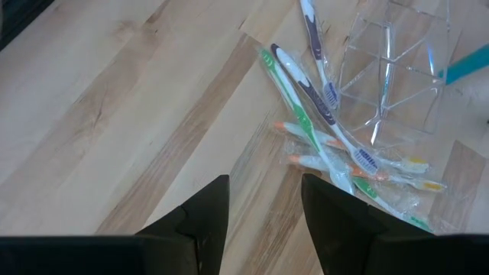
Query: How distant is the toothbrushes at pixel (306, 123) from the gripper fingertips? Report lengths in cm. Tell me briefly.
Result: Looks like 16.5cm.
